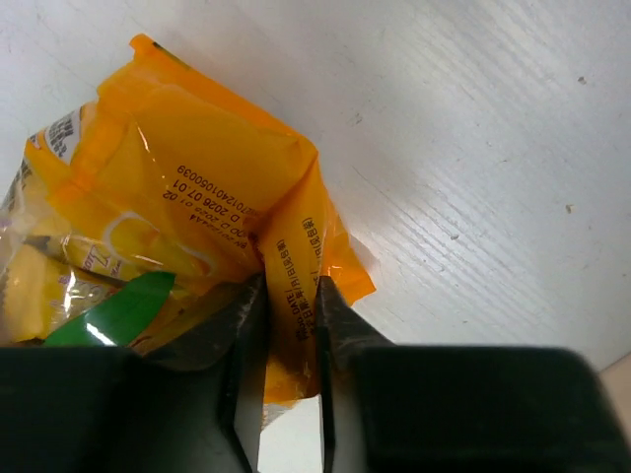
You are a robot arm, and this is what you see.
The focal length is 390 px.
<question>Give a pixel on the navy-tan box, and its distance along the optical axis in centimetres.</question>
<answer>I'd need a view that shows the navy-tan box, and this one doesn't.</answer>
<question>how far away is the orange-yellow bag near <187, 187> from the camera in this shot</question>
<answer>10.9 centimeters.</answer>
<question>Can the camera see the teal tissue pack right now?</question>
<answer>No.</answer>
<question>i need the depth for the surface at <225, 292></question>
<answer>12.2 centimeters.</answer>
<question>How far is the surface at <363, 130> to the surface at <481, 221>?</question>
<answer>6.2 centimeters.</answer>
